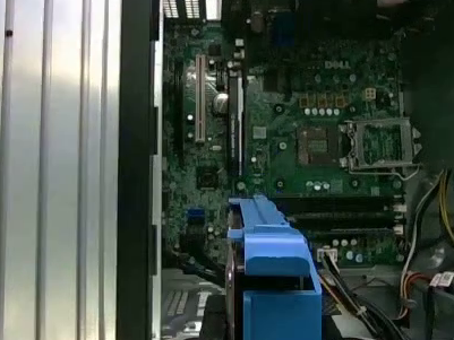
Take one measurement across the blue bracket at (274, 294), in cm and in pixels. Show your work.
Physical size ~ 2.2 cm
Edges: (242, 298), (321, 290)
Size in the image = sqrt((321 - 242)**2 + (298 - 290)**2) = 79 px
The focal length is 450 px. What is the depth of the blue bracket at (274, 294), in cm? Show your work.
Distance from the camera = focal length * physical size / size in the image = 450 * 2.2 / 79 = 12.5 cm
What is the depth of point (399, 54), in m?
0.466
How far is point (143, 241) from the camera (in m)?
0.278
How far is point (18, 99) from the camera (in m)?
0.459
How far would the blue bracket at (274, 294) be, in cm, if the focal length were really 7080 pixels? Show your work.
Distance from the camera = focal length * physical size / size in the image = 7080 * 2.2 / 79 = 197.2 cm
